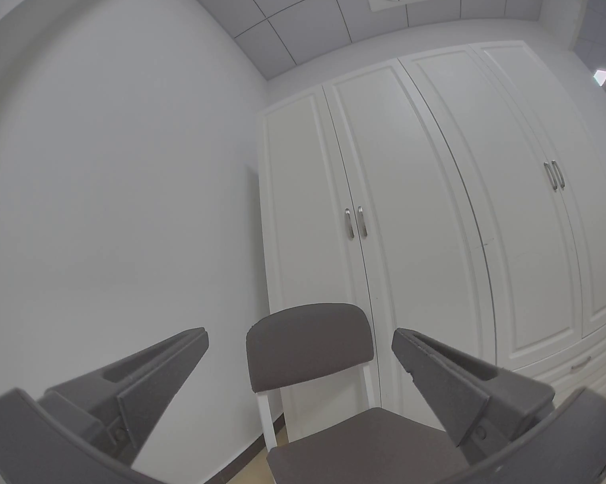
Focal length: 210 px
Is it the case that the surface at (404, 80) lies farther from the camera than the surface at (380, 50)? (yes/no) Answer: No.
need distance the surface at (404, 80) to the surface at (380, 50) Answer: About 122.9 cm apart.
what's the real distance the surface at (261, 81) to the surface at (266, 211) Answer: 171.4 cm
how far apart the surface at (245, 378) and the surface at (443, 222) Answer: Around 103.9 cm, point to point.
Is the distance from the camera to the surface at (443, 222) greater than the distance to the surface at (266, 211)? (yes/no) Answer: No.
What's the distance to the surface at (261, 81) from the camera position? Answer: It's roughly 170.6 cm from the lens.
Work out which of the surface at (245, 378) and the surface at (336, 405) is closer to the camera. Answer: The surface at (336, 405) is closer to the camera.
